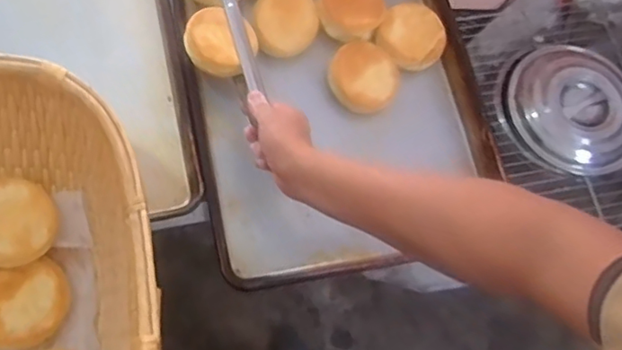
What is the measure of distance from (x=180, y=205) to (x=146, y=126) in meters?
0.128

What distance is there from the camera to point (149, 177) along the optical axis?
78.0 centimetres

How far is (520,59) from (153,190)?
3.443ft

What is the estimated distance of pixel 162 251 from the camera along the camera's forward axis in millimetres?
1497

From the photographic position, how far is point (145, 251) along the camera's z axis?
56.9 centimetres

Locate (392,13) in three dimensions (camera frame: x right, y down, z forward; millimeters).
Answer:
(115, -235, 841)

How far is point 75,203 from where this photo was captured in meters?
0.651

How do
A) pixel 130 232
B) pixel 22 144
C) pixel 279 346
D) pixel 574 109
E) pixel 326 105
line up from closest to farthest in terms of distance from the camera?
pixel 130 232 → pixel 22 144 → pixel 326 105 → pixel 574 109 → pixel 279 346

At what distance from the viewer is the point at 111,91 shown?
0.783 metres

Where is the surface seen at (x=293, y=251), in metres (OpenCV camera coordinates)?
(-0.030, 0.111, 0.859)

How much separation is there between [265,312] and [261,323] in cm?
3.2

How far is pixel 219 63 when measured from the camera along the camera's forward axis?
28.59 inches

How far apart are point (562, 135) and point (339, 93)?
0.753 m

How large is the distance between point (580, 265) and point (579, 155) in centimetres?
103.8

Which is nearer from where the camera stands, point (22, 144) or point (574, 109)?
point (22, 144)

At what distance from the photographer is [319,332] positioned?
158.3cm

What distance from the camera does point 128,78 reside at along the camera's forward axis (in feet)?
2.607

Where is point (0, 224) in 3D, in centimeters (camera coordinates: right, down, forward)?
(-34.3, 5.7, 59.9)

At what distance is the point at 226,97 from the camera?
819 mm

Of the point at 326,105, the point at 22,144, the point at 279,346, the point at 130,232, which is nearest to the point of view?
the point at 130,232

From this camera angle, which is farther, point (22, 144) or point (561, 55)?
point (561, 55)

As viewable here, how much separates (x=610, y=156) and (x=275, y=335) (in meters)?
0.916
